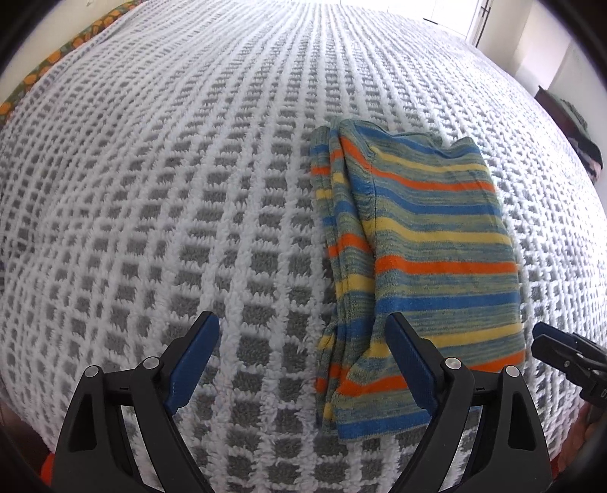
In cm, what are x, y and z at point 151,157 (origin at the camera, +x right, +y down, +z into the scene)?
(-17.1, -10.5, 20.9)

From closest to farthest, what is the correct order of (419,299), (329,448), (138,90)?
1. (329,448)
2. (419,299)
3. (138,90)

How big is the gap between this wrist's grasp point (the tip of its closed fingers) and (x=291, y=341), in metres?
0.032

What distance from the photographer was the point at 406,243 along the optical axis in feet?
0.554

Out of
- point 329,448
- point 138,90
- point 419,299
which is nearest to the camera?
point 329,448

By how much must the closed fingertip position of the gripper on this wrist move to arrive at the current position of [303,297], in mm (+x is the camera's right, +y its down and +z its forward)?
(2, -2, 29)

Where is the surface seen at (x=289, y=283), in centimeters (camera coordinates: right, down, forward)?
(-0.9, 2.4, 16.4)

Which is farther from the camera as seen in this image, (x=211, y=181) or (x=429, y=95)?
(x=429, y=95)

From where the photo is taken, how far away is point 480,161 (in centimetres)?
21.9

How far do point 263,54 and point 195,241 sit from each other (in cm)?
38.9

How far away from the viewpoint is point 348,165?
0.647 feet

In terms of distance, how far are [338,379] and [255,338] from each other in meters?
0.062

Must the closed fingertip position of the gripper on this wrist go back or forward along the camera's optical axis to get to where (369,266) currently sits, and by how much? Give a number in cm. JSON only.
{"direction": "forward", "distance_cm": 3.4}

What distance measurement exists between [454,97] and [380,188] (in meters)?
0.337

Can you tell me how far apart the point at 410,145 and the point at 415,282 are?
0.544 ft

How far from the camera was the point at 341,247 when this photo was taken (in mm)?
170

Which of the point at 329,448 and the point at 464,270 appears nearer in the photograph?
the point at 329,448

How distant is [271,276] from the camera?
16.6 cm

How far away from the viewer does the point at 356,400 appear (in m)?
0.126

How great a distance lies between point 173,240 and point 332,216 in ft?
0.435

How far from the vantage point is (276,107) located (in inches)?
9.76

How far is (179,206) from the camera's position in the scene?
7.25 inches

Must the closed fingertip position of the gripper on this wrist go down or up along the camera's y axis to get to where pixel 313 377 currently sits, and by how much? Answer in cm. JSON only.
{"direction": "down", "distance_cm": 4.9}

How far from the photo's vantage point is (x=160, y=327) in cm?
14.3

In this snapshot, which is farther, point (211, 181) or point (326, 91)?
point (326, 91)

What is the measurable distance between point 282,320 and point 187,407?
97 millimetres

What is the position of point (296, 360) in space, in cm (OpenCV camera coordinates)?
(-0.3, 7.3, 14.1)
